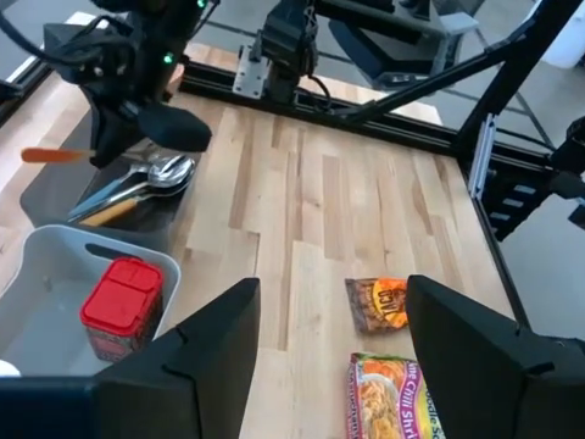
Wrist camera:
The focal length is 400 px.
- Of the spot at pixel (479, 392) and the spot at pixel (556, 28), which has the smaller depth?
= spot at pixel (479, 392)
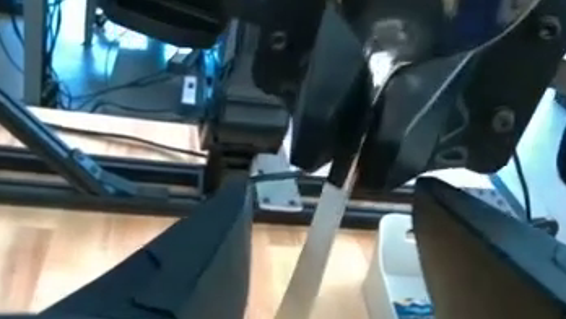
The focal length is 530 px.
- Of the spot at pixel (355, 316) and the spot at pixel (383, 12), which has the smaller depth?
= spot at pixel (383, 12)
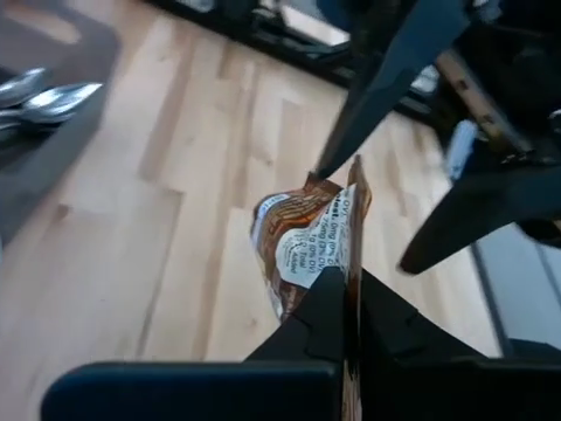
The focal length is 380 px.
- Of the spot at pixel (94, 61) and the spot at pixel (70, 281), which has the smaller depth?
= spot at pixel (70, 281)
